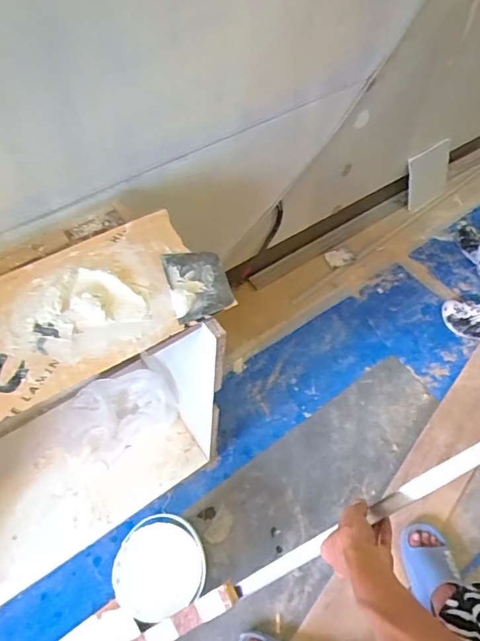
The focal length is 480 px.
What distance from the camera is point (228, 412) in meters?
1.34

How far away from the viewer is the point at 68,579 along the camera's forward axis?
1.11 metres

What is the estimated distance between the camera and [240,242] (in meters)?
1.36

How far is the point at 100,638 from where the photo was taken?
103.1 centimetres

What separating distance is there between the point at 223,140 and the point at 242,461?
2.602 ft

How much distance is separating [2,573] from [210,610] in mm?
660

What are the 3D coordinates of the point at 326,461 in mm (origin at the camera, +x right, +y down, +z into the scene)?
(235, 379, 1299)

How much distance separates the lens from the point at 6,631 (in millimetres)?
1053

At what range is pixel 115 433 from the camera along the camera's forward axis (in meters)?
1.19

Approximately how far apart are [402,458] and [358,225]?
863 millimetres

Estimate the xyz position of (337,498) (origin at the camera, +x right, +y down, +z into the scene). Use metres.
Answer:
(0.254, 0.462, 1.252)

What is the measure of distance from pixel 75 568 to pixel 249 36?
1185 millimetres

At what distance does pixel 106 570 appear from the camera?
1138 millimetres

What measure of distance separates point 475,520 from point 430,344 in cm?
52.9

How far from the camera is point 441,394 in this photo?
1420 mm

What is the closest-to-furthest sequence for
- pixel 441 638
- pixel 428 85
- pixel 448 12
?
pixel 441 638 → pixel 448 12 → pixel 428 85

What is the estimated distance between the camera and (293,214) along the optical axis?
1.54 meters

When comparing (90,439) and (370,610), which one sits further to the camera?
(90,439)

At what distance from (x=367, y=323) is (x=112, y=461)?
0.88 metres

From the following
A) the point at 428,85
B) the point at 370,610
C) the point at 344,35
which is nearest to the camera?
the point at 370,610

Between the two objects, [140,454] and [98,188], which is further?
[140,454]

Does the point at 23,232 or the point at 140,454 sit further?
the point at 140,454

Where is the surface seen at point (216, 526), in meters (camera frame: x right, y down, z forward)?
(-0.058, 0.504, 1.182)
